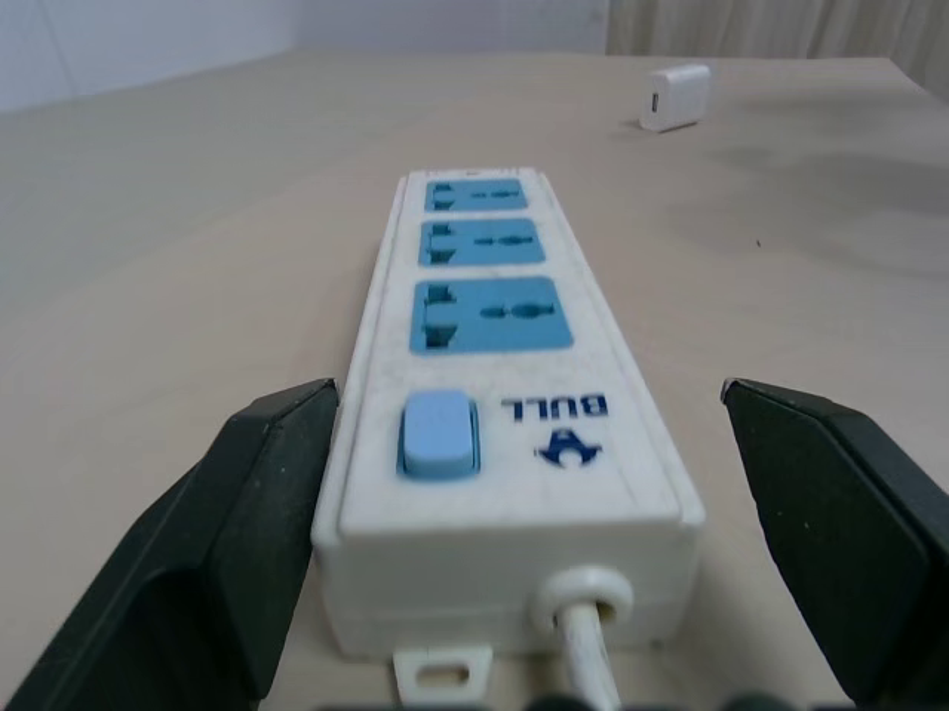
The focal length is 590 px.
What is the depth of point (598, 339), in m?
0.12
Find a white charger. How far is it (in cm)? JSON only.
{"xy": [676, 102], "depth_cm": 37.9}
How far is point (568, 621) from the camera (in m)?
0.09
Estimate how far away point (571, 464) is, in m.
0.09
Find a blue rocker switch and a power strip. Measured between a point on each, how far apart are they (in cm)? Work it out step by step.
Blue rocker switch: at (439, 418), depth ≈ 9.5 cm
Power strip: at (506, 485), depth ≈ 8.8 cm
Offset in the image plane ≈ 1.4 cm
Depth offset = 9.5 - 8.8 = 0.7 cm
Total distance = sqrt(offset in the image plane^2 + depth offset^2) = sqrt(1.4^2 + 0.7^2) = 1.6 cm
